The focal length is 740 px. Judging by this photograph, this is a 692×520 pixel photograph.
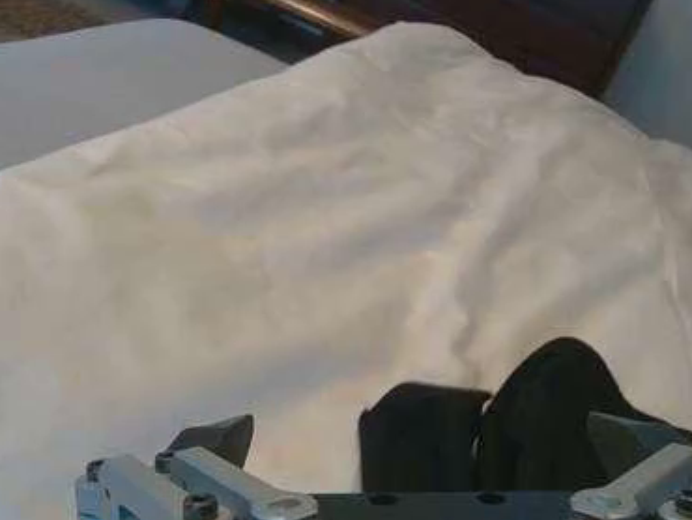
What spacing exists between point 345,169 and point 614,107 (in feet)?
9.878

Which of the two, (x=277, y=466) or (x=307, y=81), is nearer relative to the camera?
(x=277, y=466)

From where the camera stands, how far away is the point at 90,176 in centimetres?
44.4

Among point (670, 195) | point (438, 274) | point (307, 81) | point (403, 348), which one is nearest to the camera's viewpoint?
point (403, 348)

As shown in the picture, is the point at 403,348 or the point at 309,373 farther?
the point at 403,348

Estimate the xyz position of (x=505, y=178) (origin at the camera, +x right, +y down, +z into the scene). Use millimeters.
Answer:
(174, -88, 795)

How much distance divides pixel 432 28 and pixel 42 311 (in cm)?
120.7

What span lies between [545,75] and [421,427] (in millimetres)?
2780

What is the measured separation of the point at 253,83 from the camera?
2.431 feet

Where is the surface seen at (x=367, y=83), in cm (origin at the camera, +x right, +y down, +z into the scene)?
(2.7, -21.7, 90.6)

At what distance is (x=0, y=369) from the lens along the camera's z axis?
29.0cm

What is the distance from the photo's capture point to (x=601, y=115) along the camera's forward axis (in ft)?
4.258

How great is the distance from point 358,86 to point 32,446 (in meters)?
0.652

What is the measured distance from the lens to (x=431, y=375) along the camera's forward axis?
0.428 m

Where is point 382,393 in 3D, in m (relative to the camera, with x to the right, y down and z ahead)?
(0.020, 0.072, 0.398)

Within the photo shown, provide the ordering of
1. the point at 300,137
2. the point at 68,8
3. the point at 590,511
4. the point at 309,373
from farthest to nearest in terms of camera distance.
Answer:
the point at 68,8 > the point at 300,137 > the point at 309,373 > the point at 590,511

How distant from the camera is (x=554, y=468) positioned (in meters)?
0.349

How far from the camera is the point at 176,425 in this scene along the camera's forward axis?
317mm

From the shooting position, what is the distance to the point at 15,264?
337mm

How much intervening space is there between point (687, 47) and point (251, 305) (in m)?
3.289

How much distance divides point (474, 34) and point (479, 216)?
7.977 ft

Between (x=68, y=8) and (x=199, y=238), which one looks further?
(x=68, y=8)

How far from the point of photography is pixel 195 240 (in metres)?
0.442
